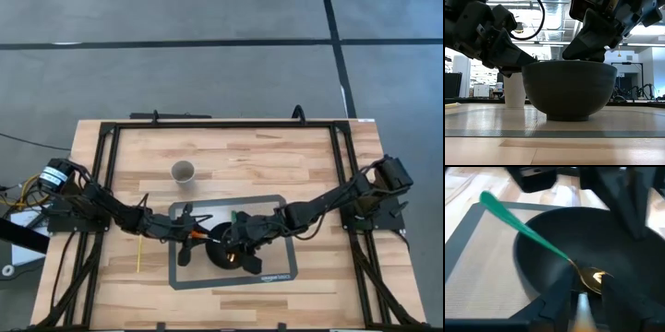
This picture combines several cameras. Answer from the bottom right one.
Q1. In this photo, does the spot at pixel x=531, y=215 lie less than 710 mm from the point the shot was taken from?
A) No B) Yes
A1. B

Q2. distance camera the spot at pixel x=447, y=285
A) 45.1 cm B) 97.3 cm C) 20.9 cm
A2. C

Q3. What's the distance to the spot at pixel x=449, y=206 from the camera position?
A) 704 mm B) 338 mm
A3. B

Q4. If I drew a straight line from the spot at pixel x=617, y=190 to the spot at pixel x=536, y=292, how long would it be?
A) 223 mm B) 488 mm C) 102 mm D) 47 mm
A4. C

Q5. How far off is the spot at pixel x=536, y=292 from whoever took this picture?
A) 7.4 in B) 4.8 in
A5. B

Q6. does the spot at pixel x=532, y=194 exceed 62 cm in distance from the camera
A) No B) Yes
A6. A

